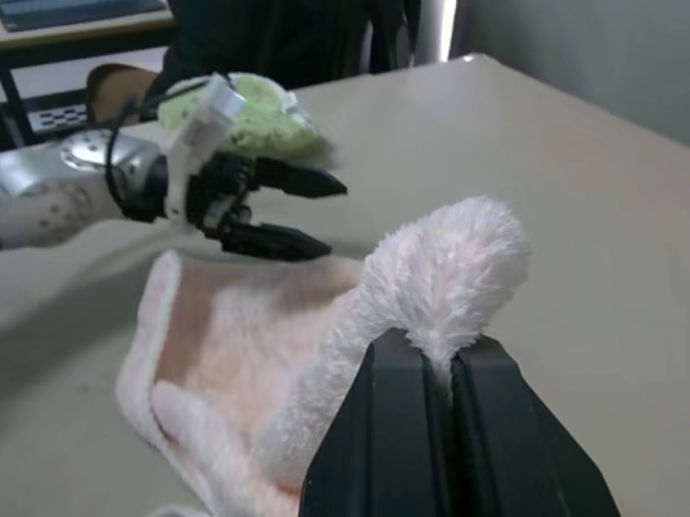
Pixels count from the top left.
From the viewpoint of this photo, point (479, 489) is 0.062 metres away.
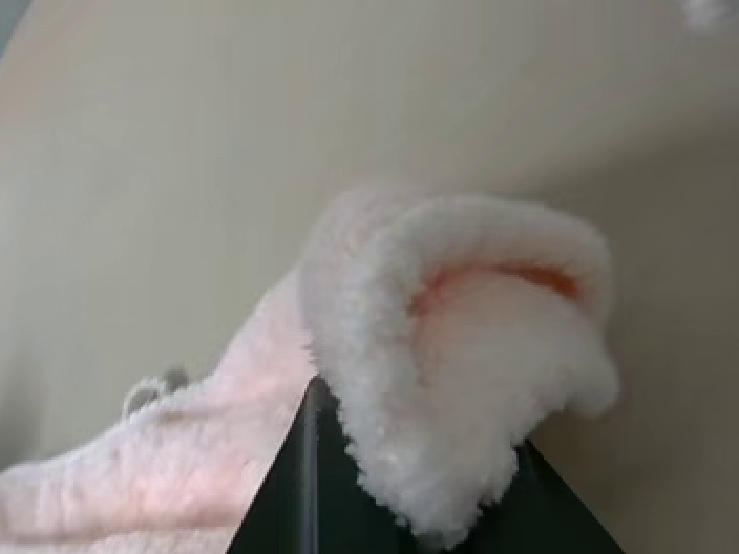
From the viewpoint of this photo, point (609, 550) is 0.064 metres away.
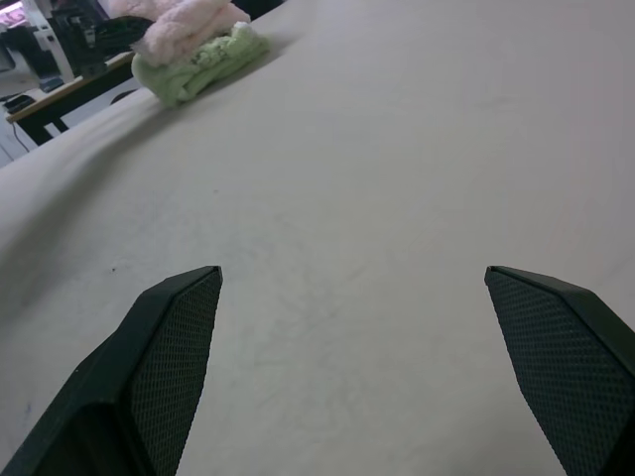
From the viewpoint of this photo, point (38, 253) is 0.317 metres away.
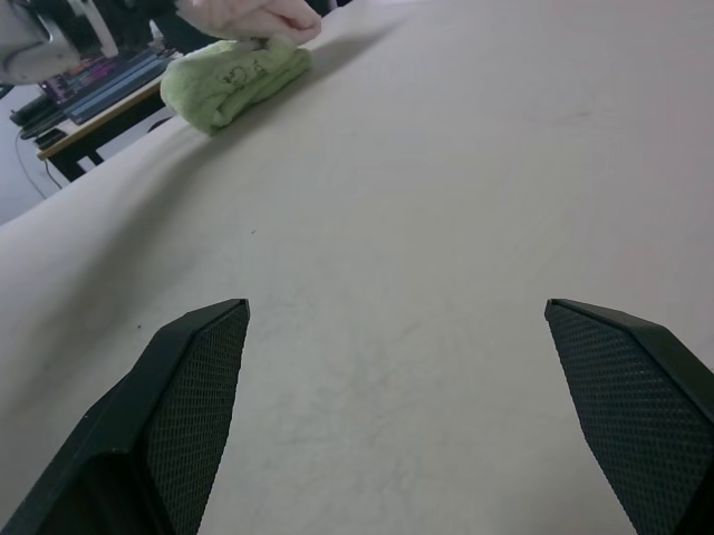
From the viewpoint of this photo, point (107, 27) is 0.377 metres away.
